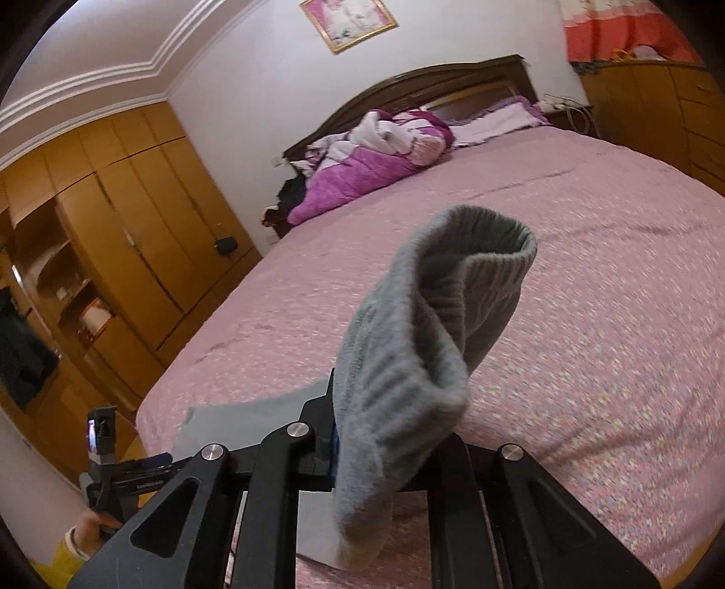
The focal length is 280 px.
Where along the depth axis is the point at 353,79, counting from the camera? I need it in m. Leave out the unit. 1.655
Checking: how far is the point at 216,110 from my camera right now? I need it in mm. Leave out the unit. 1957
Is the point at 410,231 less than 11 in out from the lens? No.
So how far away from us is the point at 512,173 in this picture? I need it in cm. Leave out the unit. 64.2
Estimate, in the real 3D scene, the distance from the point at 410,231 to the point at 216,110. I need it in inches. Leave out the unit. 105.1
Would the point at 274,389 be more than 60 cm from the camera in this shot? No.
